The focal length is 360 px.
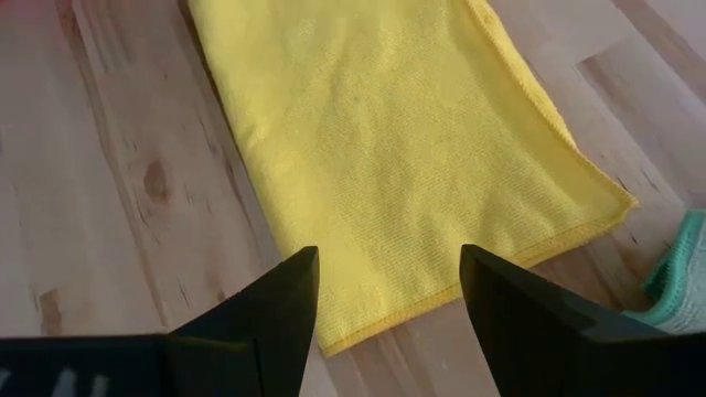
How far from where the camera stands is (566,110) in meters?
0.221

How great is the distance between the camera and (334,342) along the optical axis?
0.673ft

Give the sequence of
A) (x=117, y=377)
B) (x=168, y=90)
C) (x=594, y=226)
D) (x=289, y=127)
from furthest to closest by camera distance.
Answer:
(x=168, y=90) > (x=289, y=127) > (x=594, y=226) > (x=117, y=377)

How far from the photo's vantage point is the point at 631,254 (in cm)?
19.7

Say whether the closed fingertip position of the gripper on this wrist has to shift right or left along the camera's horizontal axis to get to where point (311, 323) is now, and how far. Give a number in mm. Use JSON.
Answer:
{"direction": "left", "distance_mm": 23}

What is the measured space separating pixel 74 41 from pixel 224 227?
22.9 cm

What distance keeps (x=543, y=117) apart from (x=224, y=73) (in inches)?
8.81

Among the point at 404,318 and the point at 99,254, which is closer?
the point at 404,318

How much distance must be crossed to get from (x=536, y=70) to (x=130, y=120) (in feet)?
0.977

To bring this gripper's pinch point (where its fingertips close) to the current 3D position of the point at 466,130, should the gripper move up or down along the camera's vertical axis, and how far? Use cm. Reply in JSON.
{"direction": "up", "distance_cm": 6.3}

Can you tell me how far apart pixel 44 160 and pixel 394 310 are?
298 mm

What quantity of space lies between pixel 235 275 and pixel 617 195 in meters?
0.232

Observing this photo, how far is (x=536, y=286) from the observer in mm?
76

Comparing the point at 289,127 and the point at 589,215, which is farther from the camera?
the point at 289,127

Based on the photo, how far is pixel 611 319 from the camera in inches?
2.44

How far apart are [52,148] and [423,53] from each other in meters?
0.299

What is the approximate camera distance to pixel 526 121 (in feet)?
0.726

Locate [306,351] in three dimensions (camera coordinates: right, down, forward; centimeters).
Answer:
(-1.3, 3.8, 9.0)

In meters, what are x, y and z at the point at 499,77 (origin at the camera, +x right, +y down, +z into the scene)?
(0.092, -0.080, 0.232)

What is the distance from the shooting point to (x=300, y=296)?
8.3 cm

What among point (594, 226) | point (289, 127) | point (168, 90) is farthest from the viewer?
point (168, 90)

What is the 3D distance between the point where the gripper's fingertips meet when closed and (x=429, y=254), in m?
0.112

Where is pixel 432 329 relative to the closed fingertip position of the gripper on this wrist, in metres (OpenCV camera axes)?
(0.032, 0.056, 0.097)

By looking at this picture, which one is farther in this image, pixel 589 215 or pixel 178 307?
pixel 178 307

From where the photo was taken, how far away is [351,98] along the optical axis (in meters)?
0.248

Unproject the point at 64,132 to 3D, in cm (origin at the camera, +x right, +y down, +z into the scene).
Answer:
(-23.8, -5.4, 28.6)

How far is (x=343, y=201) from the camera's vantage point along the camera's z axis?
0.232m
